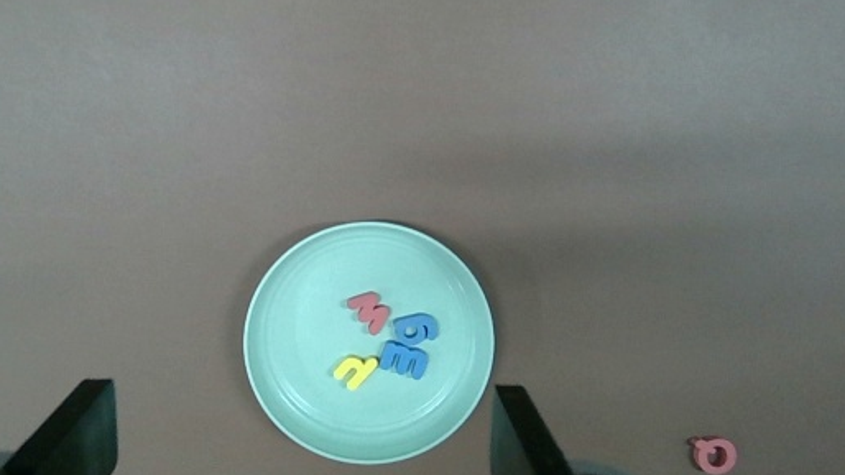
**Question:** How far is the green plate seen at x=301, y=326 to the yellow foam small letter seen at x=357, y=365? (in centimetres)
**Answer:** 5.6 cm

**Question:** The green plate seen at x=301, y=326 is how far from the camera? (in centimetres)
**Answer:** 52.7 cm

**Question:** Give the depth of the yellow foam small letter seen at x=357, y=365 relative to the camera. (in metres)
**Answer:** 0.525 m

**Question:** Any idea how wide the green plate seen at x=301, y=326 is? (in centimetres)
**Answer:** 19.9 cm

